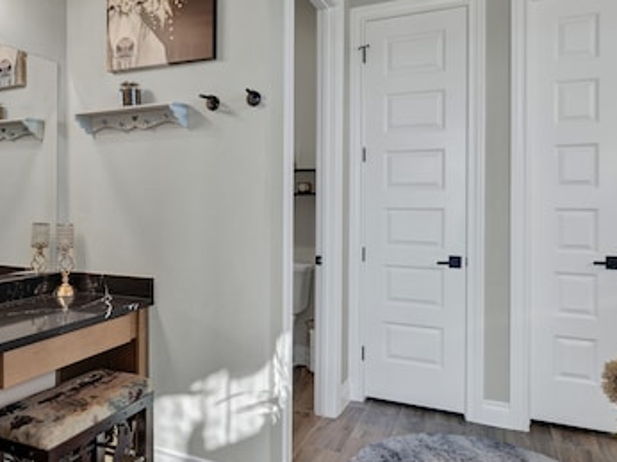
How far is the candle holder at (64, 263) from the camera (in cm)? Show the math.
Opposite edges: (65, 222), (64, 304)
Real size ≈ 38.2 cm
Apparent size = √((65 − 64)² + (304 − 222)²) = 82 px
Focal length ≈ 490 px
Distance = focal length × real size / apparent size = 490 × 38.2 / 82 = 228.3 cm
